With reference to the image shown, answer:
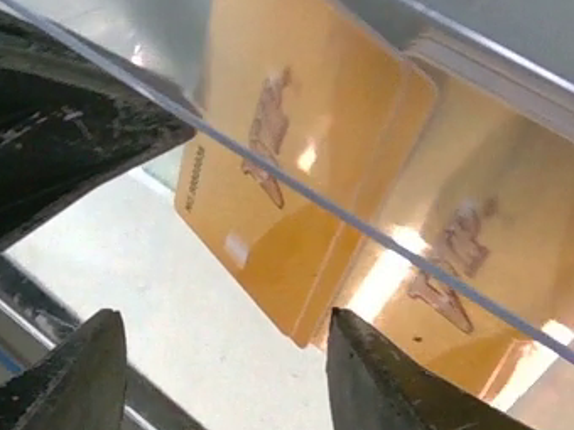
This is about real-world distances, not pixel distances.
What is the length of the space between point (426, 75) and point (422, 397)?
73mm

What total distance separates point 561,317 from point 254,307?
104 mm

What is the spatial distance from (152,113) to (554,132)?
8.9cm

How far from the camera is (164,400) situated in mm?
287

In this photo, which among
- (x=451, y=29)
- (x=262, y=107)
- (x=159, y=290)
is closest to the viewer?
(x=451, y=29)

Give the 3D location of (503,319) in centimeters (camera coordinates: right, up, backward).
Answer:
(4.3, -2.1, -14.8)

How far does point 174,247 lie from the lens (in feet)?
0.758

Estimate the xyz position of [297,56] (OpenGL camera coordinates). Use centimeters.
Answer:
(0.2, 3.5, -16.1)

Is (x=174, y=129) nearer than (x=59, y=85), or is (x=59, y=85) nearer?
(x=59, y=85)

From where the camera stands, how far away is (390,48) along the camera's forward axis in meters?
0.151

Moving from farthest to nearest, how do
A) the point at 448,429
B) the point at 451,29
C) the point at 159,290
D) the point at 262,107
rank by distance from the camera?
the point at 159,290, the point at 262,107, the point at 451,29, the point at 448,429

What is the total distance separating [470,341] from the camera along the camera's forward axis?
0.158 metres

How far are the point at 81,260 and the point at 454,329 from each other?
0.525 feet

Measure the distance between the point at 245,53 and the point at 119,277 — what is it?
0.121 metres

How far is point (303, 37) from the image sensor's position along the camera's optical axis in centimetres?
16.0

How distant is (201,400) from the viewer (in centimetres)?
27.3

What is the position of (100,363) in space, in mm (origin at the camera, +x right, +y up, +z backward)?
(-30, -24, -114)

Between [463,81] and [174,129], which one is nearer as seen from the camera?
[463,81]

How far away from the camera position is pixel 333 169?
162 mm

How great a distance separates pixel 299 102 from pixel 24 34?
0.204 ft

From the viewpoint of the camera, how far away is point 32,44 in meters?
0.153

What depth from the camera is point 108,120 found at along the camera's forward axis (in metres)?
0.168

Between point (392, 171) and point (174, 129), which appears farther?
point (174, 129)
